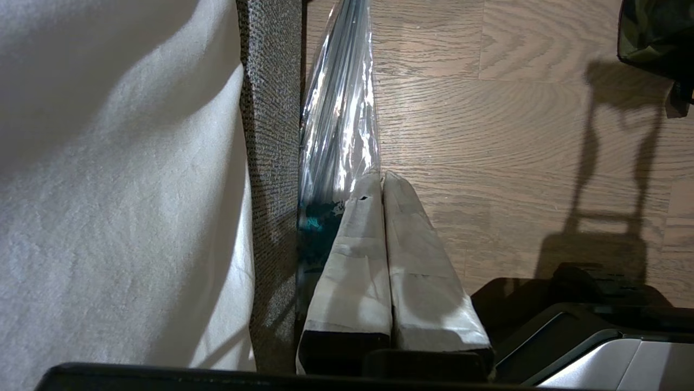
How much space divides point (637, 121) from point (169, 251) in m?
0.660

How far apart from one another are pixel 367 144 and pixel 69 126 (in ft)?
1.401

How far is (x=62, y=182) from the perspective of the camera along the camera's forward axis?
0.296 ft

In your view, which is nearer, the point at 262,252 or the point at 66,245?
the point at 66,245

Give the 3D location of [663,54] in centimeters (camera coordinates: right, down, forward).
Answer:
(42.6, -19.3, 47.2)

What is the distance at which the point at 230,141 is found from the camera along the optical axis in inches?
7.62

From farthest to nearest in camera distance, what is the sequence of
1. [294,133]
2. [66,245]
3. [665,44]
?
[665,44], [294,133], [66,245]

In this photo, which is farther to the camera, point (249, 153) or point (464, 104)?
point (464, 104)

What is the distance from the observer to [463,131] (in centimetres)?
54.0

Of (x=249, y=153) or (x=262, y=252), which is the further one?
(x=262, y=252)

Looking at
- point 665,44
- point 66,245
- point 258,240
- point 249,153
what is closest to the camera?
point 66,245

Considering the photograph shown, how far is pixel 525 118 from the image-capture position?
535 millimetres

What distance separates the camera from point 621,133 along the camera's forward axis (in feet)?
1.750

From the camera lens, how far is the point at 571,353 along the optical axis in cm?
31.5

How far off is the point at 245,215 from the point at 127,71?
0.375 feet

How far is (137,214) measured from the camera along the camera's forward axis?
0.116 meters

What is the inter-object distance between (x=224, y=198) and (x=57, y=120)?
0.100m

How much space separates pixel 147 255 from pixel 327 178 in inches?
14.50

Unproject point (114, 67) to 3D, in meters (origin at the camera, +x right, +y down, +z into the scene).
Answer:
(-0.070, -0.040, 0.106)

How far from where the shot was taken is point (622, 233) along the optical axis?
0.552m

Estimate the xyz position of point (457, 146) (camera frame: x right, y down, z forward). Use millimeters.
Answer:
(170, -81, 543)

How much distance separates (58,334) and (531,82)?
60.1 cm

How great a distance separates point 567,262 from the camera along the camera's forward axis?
559 mm
